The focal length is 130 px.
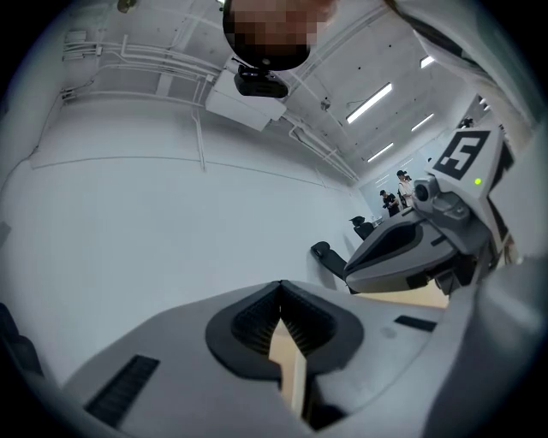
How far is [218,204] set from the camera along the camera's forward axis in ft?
3.382

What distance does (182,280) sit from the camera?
2.062 feet

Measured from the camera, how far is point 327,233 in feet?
6.434

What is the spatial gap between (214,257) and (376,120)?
234.61 inches

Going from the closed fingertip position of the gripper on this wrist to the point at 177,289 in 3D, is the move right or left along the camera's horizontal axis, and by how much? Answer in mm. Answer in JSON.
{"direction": "left", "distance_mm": 572}

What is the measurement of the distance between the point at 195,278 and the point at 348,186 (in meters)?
5.963

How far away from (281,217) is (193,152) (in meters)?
1.155

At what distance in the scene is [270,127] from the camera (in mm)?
2457

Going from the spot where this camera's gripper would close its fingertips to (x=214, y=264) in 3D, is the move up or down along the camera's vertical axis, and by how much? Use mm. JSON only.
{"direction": "down", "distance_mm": 262}

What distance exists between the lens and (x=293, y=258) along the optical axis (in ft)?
4.160

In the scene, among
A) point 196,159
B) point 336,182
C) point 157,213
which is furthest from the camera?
point 336,182

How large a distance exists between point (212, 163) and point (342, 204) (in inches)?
121.38

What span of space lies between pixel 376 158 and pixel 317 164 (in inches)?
138.80

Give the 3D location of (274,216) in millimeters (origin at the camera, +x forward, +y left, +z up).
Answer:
(1385, 13, 22)

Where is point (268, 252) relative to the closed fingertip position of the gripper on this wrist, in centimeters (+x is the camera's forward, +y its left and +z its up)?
(100.8, 7.1, -25.5)

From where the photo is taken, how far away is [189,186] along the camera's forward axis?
36.34 inches

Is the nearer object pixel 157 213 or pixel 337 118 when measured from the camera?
pixel 157 213

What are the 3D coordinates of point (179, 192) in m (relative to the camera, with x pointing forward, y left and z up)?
(0.852, 0.739, 0.200)

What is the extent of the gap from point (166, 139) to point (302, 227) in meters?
1.817

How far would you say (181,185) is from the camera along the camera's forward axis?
0.880 meters

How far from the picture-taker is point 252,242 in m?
1.065

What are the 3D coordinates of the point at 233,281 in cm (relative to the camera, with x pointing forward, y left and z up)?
(81.8, 29.2, -44.2)

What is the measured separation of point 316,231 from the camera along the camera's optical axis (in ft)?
5.823

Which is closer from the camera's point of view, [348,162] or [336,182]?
[336,182]

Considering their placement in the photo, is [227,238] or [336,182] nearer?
[227,238]

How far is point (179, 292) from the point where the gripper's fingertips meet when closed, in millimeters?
826

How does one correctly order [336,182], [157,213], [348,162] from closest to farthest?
[157,213], [336,182], [348,162]
